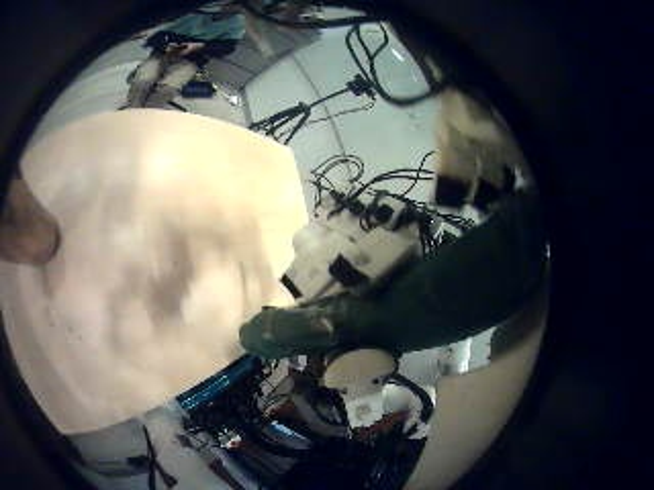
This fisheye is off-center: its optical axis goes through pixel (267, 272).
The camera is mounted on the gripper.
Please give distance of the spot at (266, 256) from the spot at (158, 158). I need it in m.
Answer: 0.43m
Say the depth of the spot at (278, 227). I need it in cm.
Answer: 57cm
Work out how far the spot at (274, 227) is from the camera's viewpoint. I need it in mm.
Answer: 551mm
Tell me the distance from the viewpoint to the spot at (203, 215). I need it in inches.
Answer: 14in
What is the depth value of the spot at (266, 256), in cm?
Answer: 52cm
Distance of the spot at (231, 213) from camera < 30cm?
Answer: no
